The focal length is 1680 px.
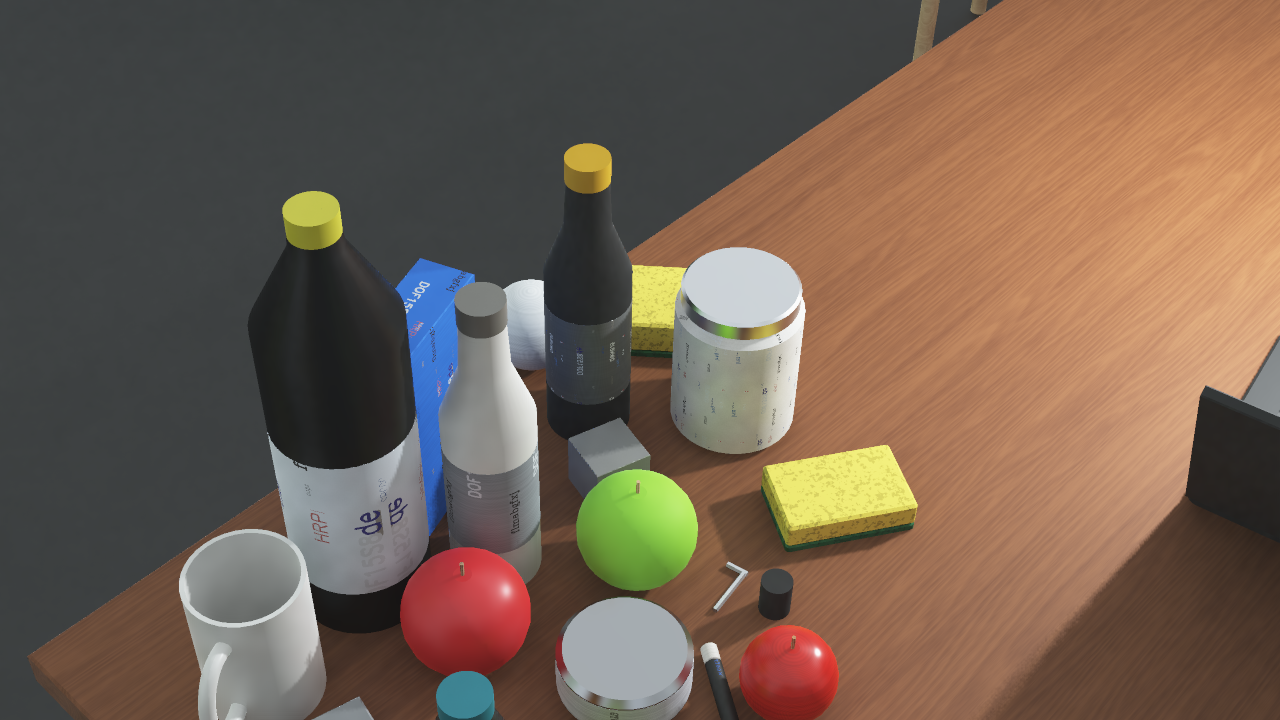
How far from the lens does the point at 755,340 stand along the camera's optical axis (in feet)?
3.665

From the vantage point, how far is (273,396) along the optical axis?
94.0cm

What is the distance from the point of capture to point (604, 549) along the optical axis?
1061mm

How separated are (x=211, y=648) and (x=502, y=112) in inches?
77.61

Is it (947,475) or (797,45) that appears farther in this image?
(797,45)

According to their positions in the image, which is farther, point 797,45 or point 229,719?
point 797,45

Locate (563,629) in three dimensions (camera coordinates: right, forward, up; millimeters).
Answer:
(-47, 1039, -167)

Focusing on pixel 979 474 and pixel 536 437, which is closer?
pixel 536 437

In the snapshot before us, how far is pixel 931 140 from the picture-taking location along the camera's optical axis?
1.469m

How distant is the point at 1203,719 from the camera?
1039 mm

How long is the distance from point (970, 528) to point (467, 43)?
2041mm

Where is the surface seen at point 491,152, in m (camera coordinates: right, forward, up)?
(-0.244, 2.765, 0.341)

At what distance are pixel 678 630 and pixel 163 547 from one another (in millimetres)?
1281

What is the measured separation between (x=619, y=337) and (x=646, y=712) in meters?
0.263

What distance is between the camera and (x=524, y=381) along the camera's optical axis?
1.242 m

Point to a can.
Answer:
(624, 661)

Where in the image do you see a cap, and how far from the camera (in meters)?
[775,594], 1.069 meters

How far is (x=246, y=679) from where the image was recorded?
97.9cm

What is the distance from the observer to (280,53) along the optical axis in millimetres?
2962
